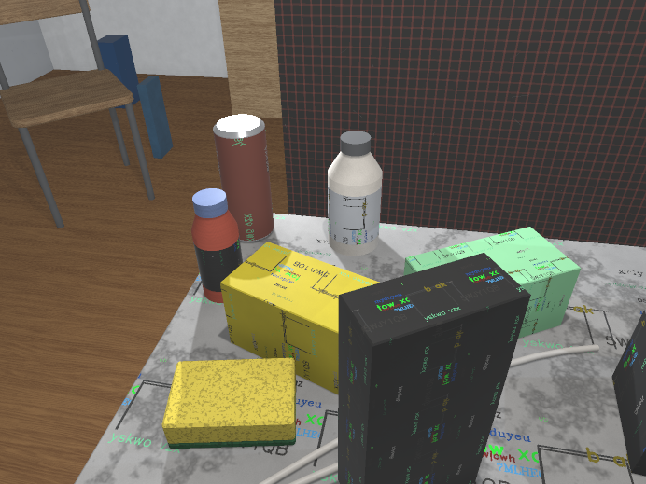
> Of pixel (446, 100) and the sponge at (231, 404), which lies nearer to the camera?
The sponge at (231, 404)
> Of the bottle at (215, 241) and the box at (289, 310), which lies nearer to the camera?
The box
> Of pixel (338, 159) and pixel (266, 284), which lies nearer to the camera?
Pixel (266, 284)
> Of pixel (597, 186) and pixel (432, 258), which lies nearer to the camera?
Pixel (432, 258)
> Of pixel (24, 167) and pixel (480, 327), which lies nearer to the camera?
Pixel (480, 327)
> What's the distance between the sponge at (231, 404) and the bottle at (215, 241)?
Roughly 15.0cm
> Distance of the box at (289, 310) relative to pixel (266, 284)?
Roughly 3.6cm
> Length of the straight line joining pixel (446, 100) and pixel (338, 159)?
Roughly 33.8cm
